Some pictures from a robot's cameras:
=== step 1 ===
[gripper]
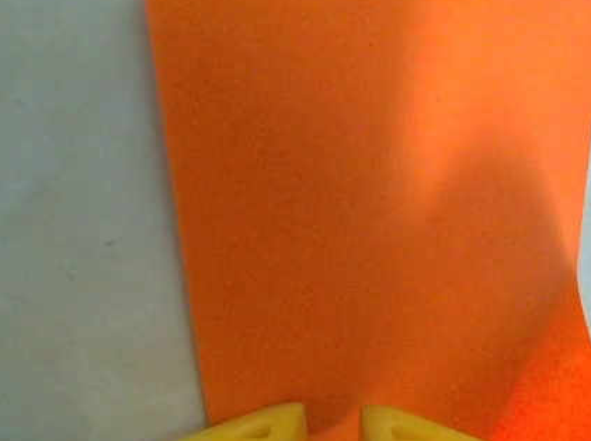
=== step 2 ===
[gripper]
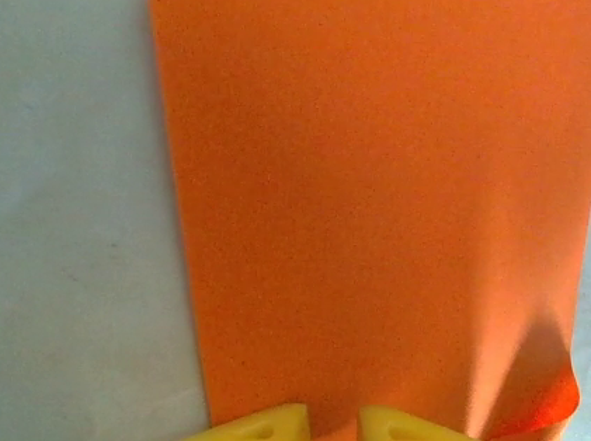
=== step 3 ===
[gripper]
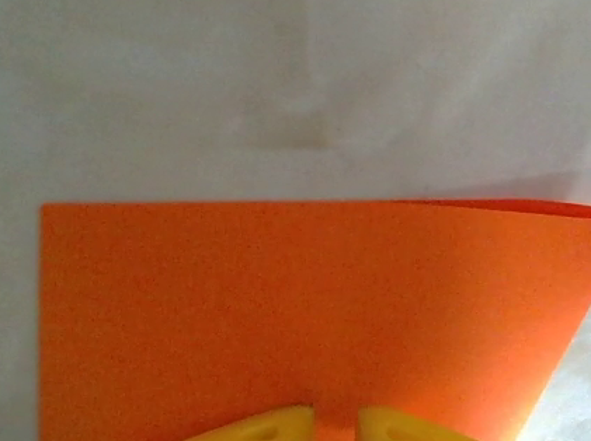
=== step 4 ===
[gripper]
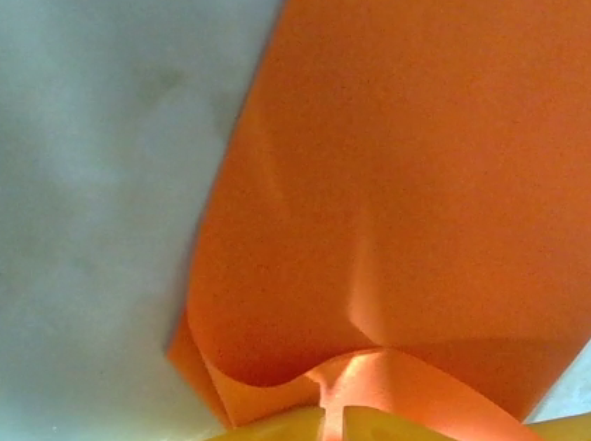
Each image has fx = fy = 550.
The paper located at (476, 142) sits 5.3 cm from the gripper's fingertips.
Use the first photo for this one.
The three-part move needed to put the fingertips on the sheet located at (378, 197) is 0.7 cm right, 3.8 cm up and 1.4 cm forward.
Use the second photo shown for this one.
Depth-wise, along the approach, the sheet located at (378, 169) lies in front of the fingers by 1.4 cm.
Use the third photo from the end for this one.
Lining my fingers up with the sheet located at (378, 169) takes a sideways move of 0.7 cm right.
